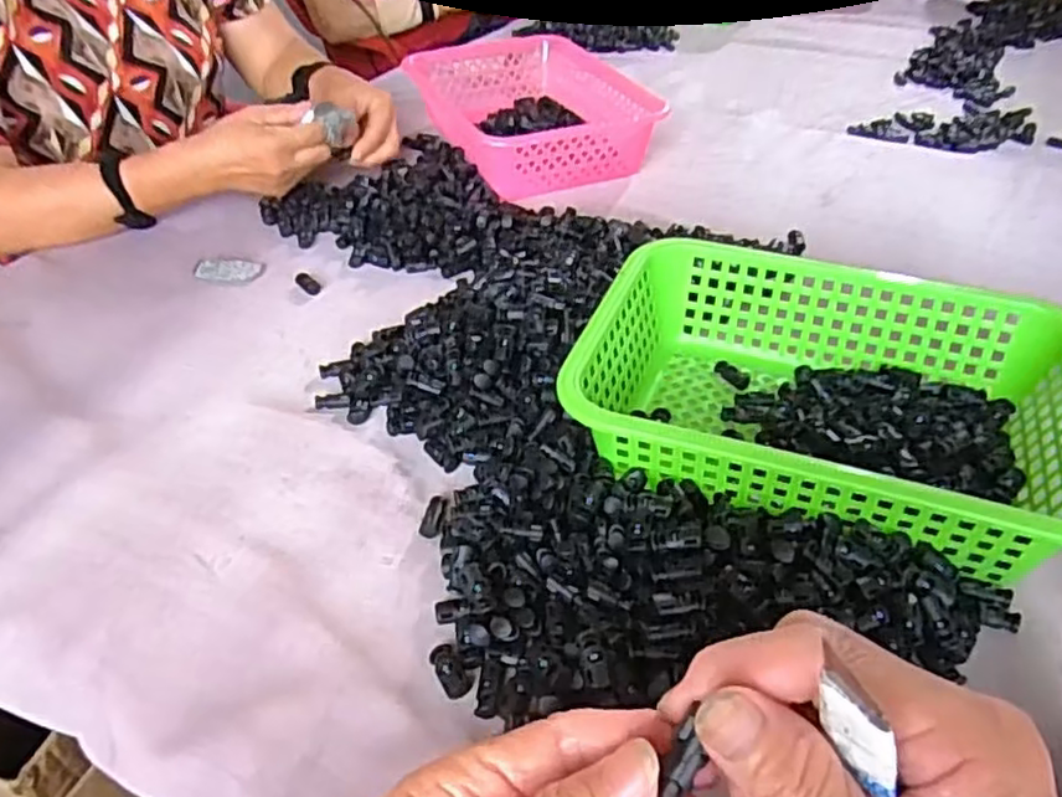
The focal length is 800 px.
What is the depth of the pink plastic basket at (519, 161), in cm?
92.9
